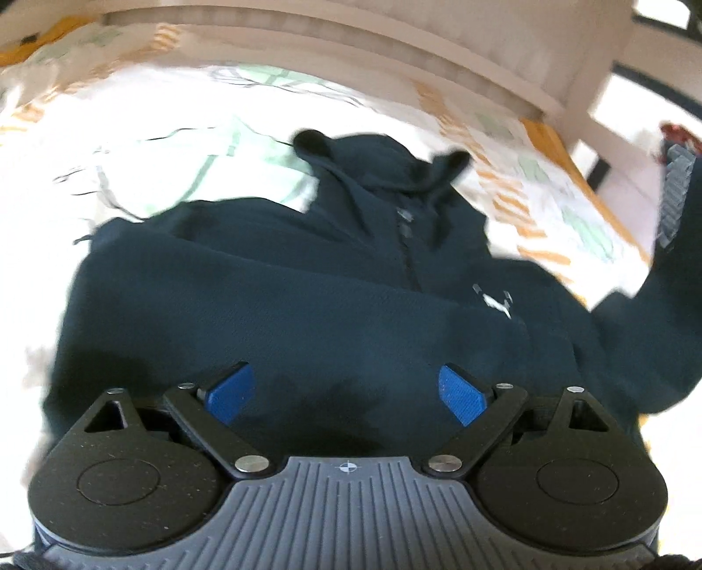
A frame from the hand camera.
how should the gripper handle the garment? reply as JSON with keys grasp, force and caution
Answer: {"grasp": "pinch a fold or edge of the fabric", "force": "gentle but firm enough not to slip", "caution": "avoid clamping on the zipper or picking up the bedding underneath"}
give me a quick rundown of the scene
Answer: A dark long-sleeved top with a zip at the neck and a small white logo is laid out on a bed with patterned sheets. A black gripper with blue pads is in the foreground, and part of the top is raised at the right. There's a pale bed frame behind it.
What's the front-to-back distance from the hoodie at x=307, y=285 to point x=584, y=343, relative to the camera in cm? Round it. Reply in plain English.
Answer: The range offset of point x=584, y=343 beyond the hoodie at x=307, y=285 is 4 cm.
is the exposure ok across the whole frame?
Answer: Not quite, the white bedding is washed out in places, especially along the left side.
